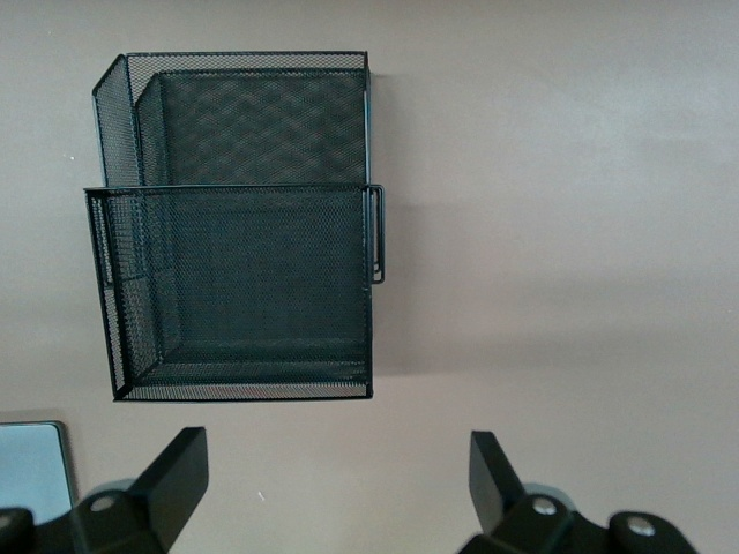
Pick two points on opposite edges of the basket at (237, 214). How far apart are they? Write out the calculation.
Physical size ≈ 36.7 cm
Edge pixels: (233, 53), (237, 399)
Size in the image = sqrt((237 - 233)^2 + (399 - 53)^2) = 346 px
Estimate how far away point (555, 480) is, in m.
0.61
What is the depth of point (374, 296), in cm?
55.9
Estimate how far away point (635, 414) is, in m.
0.59
